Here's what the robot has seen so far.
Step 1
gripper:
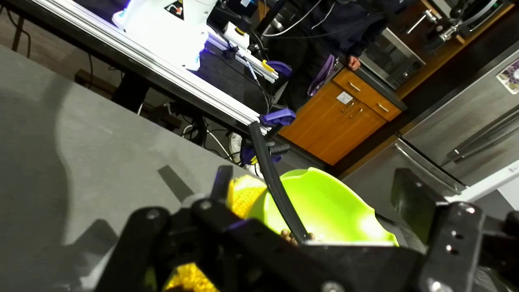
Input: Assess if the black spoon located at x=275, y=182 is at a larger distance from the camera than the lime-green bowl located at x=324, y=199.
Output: No.
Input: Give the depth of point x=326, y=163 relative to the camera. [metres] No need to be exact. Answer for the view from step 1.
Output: 2.6
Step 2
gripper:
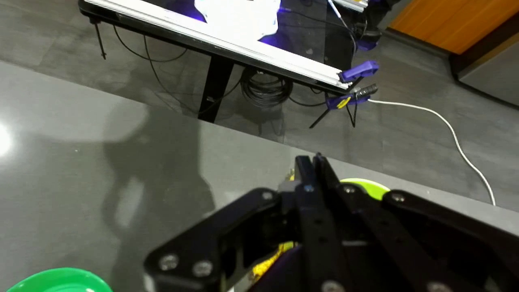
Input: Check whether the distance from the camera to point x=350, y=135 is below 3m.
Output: Yes.
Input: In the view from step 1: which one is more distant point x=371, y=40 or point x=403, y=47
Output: point x=403, y=47
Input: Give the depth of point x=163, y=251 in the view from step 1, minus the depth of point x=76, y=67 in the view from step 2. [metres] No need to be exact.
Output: -1.3
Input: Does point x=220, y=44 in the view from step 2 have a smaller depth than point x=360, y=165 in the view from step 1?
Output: Yes.
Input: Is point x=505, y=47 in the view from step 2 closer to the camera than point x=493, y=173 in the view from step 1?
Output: Yes.
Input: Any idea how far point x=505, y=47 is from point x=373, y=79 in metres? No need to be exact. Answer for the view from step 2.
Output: 0.8
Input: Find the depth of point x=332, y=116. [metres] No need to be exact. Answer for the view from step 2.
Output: 1.7
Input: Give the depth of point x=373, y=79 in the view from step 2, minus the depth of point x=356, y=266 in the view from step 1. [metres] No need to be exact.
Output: 1.9
